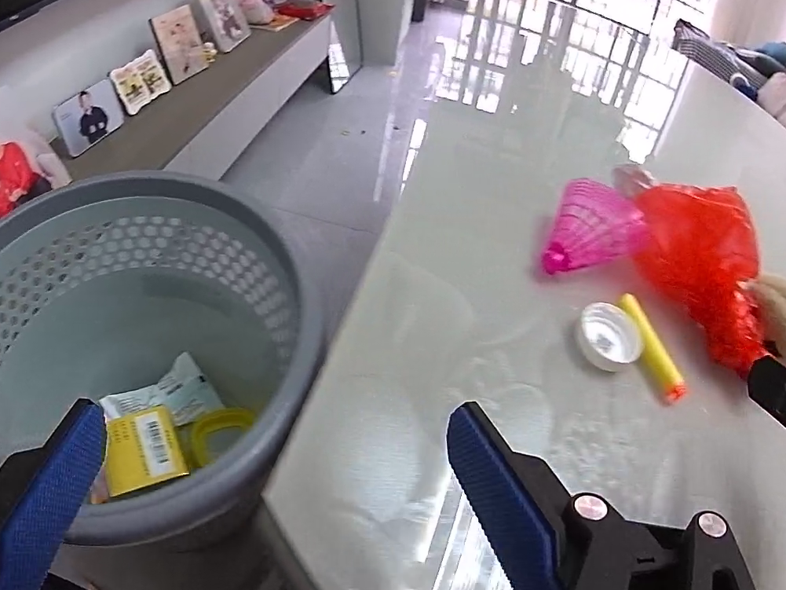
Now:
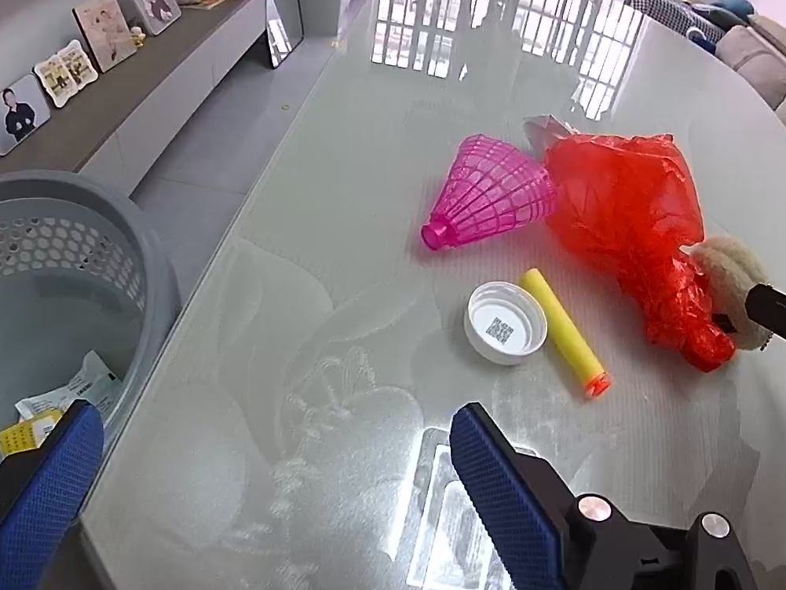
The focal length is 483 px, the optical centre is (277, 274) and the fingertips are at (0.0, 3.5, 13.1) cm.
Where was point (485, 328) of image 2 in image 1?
[593, 341]
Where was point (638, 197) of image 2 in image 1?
[711, 238]
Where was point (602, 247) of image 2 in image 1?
[677, 279]
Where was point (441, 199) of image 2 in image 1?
[556, 231]
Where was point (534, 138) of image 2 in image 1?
[618, 183]
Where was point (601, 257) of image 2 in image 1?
[676, 287]
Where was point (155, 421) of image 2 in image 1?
[336, 408]
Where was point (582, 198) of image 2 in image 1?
[666, 237]
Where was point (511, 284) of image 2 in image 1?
[612, 306]
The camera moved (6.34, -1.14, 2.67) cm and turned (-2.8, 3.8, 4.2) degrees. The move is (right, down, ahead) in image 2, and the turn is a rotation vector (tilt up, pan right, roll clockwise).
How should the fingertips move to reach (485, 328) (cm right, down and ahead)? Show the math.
In image 1: (593, 341)
Lens distortion: too large to triangulate
Depth ≈ 20.7 cm
Right of the camera ≈ 9.6 cm
Down from the camera ≈ 2.5 cm
Offset = (right, down, depth) − fingertips = (9.6, 2.5, 20.7) − (0.0, 3.5, 13.1) = (9.6, -1.0, 7.6) cm
Between the fingers? no
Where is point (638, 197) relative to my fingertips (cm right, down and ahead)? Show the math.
In image 1: (711, 238)
Lens distortion: too large to triangulate
Depth ≈ 18.2 cm
Right of the camera ≈ 17.4 cm
Down from the camera ≈ -3.7 cm
Offset = (right, down, depth) − fingertips = (17.4, -3.7, 18.2) − (0.0, 3.5, 13.1) = (17.4, -7.2, 5.1) cm
Between the fingers? no
